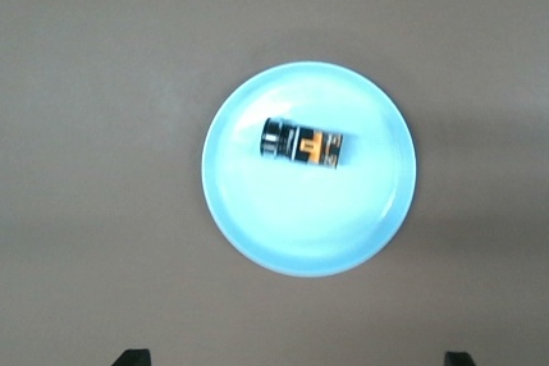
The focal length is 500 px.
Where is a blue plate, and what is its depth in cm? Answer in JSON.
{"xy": [306, 220], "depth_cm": 44.9}
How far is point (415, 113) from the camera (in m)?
0.44
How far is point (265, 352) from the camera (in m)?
0.47
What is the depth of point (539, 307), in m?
0.47
